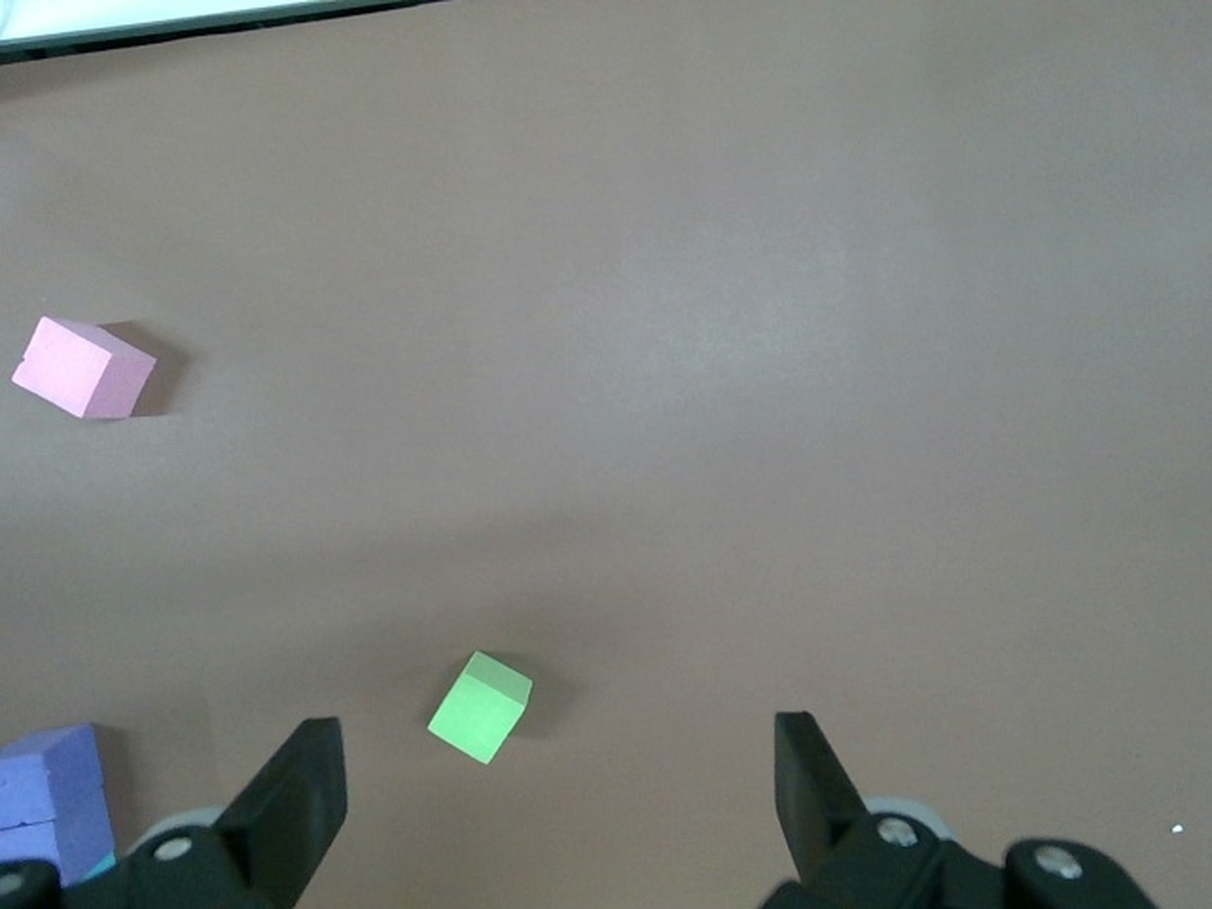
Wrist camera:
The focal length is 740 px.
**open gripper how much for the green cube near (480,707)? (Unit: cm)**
6.3 cm

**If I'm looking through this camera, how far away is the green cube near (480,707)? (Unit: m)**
0.611 m

